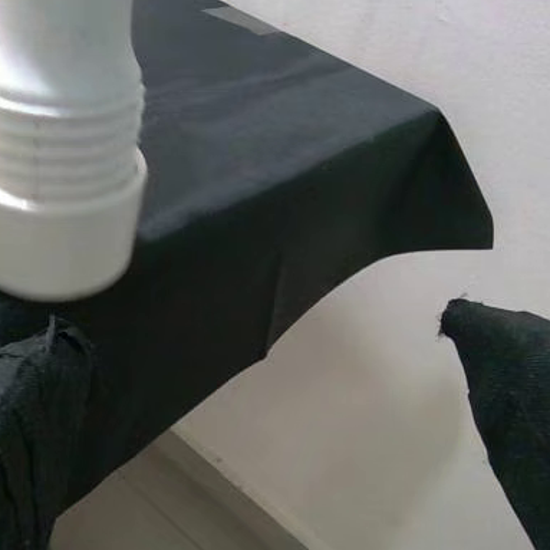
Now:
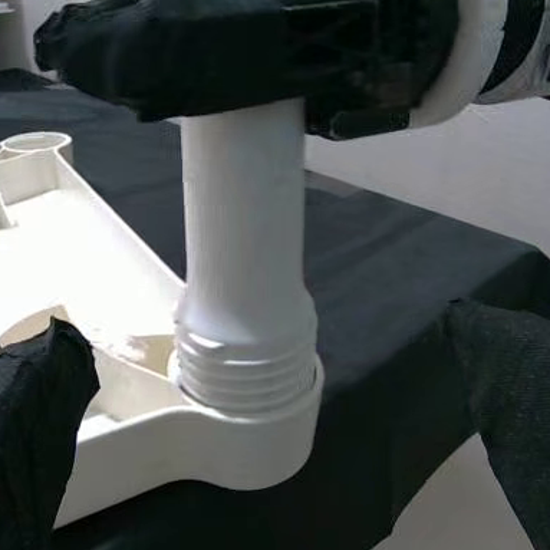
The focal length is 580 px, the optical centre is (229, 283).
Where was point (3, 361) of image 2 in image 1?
on the gripper
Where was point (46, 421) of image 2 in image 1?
on the gripper
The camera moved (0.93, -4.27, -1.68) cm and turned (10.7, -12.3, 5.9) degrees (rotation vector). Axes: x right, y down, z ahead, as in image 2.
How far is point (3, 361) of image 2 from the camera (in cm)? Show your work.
Match in image 1: it moves with the camera, so can't triangulate
Depth by eye ≈ 8.2 cm
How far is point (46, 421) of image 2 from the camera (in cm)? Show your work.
Match in image 1: it moves with the camera, so can't triangulate
Depth by eye ≈ 8.3 cm
